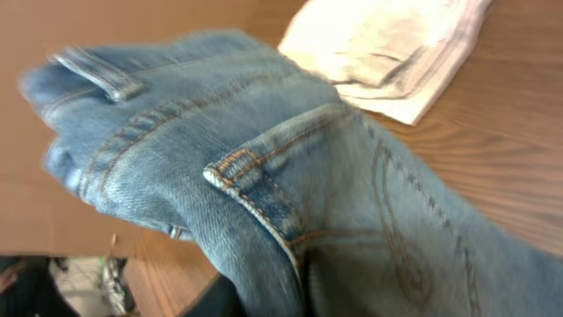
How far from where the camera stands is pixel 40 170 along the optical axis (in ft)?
1.826

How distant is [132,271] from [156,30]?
1.832 feet

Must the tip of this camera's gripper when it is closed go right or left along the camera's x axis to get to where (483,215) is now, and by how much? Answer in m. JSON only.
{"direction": "right", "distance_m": 0.201}

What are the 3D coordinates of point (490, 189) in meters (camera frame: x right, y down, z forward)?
(0.216, 0.033, 0.289)

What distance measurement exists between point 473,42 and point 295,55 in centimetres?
25.1

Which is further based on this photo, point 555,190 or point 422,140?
point 422,140

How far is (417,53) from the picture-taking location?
365 millimetres

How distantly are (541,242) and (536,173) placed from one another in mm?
64

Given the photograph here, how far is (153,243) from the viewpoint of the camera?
669mm

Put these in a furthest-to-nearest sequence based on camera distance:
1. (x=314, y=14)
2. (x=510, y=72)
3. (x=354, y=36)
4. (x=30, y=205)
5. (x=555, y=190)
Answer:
(x=30, y=205) > (x=314, y=14) > (x=354, y=36) > (x=510, y=72) > (x=555, y=190)

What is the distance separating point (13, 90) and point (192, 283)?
0.466 meters

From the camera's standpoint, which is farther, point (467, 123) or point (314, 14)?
point (314, 14)

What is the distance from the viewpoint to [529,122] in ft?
0.943

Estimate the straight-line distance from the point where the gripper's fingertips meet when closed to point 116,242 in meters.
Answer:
0.750

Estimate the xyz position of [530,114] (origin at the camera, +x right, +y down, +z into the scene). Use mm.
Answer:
(257, -43, 288)

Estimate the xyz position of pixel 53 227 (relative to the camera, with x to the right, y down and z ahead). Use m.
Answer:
(-0.484, 0.151, 0.606)

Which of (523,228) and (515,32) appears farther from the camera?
(515,32)

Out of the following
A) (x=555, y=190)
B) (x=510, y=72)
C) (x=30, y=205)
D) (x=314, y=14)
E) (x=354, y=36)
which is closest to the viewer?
(x=555, y=190)

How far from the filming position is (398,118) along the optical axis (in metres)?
0.365

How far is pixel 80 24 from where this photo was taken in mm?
516

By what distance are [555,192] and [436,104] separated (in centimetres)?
14.8

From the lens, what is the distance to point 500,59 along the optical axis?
32.4cm

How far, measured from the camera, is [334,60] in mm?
440

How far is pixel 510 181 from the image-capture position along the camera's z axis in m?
0.281

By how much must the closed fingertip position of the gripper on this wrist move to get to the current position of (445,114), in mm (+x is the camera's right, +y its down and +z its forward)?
(201, -86, 247)

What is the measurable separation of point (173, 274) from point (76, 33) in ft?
1.623

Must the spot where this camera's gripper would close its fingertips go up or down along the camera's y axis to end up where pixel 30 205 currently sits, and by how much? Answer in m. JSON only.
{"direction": "down", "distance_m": 0.062}
